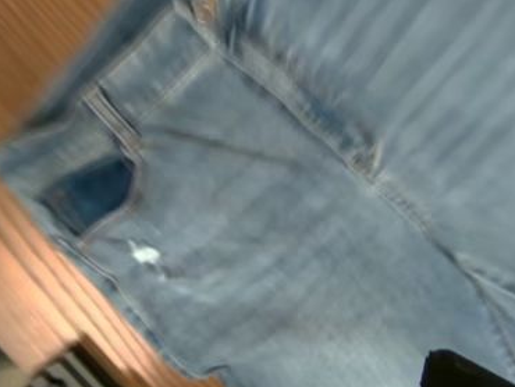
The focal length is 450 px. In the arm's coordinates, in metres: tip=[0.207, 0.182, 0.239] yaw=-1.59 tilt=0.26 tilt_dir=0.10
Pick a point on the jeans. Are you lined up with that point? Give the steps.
Jeans: pixel (327, 162)
Where the gripper would land: (219, 182)
Offset right in the picture ≈ 0.083 m
Offset up in the picture ≈ 0.018 m
Picture right, in the arm's axes = (cos(yaw), sin(yaw)) = (cos(-1.59), sin(-1.59)) = (-0.019, -1.000)
Picture up, in the arm's axes = (-sin(yaw), cos(yaw)) = (1.000, -0.019)
Move = offset right × picture right + offset up × picture up = 0.083 × (-0.019, -1.000) + 0.018 × (1.000, -0.019) = (0.016, -0.083) m
Target = tip + move = (0.207, 0.182) + (0.016, -0.083) = (0.223, 0.099) m
Length of the move = √(0.016² + (-0.083)²) = 0.085 m
Lined up (within 0.02 m)? 0.085 ≥ 0.02, so no
